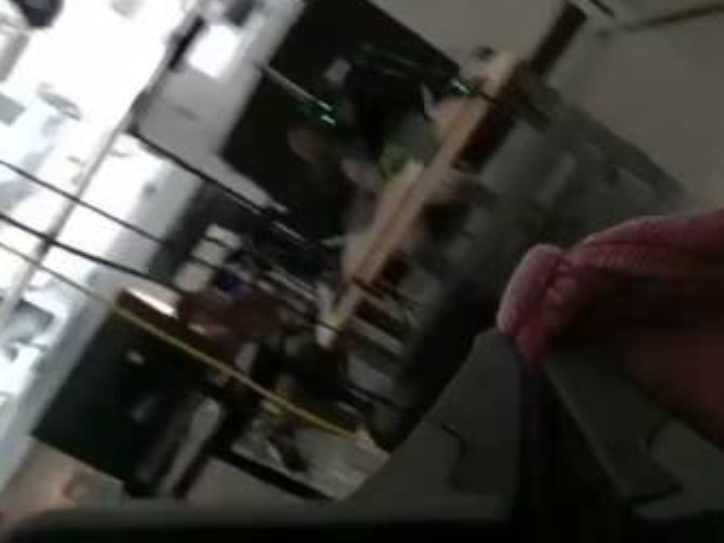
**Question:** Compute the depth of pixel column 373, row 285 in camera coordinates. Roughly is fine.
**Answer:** 8ft

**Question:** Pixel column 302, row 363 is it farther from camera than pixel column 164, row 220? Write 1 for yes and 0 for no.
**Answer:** 0

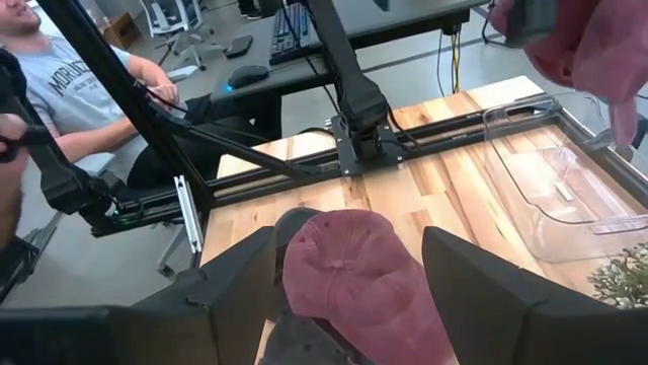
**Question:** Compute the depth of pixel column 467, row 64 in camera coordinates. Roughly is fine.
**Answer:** 8ft

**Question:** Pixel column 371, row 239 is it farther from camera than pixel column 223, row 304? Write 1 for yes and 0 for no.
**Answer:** 1

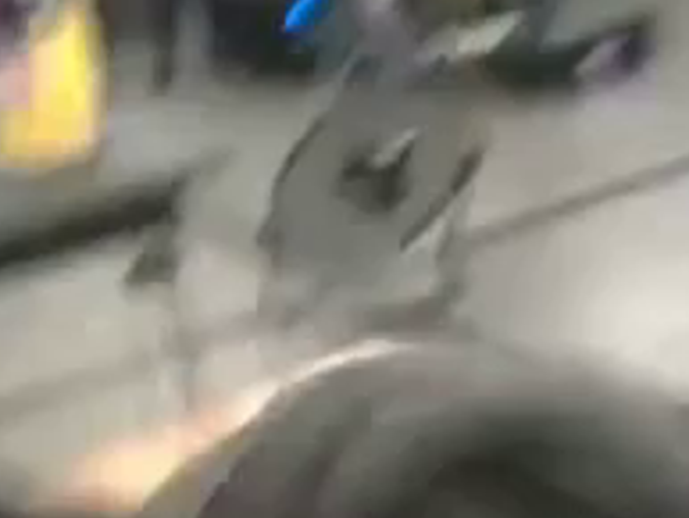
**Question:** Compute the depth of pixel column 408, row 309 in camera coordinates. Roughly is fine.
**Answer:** 10ft

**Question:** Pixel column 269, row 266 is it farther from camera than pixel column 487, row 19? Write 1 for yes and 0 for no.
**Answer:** 0

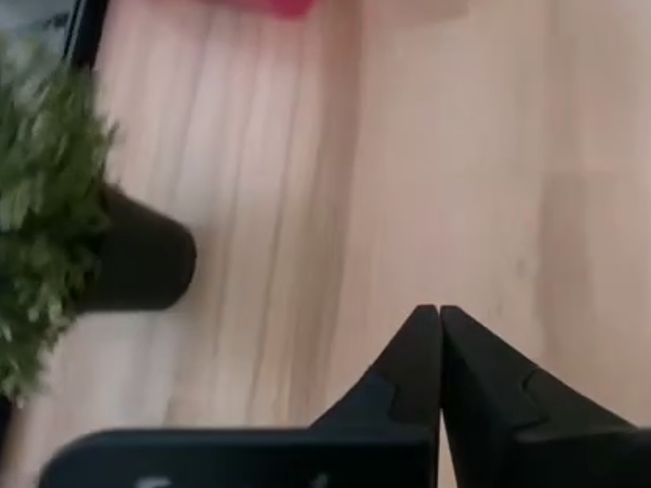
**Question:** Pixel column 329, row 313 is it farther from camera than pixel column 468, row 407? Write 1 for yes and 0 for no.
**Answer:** 1

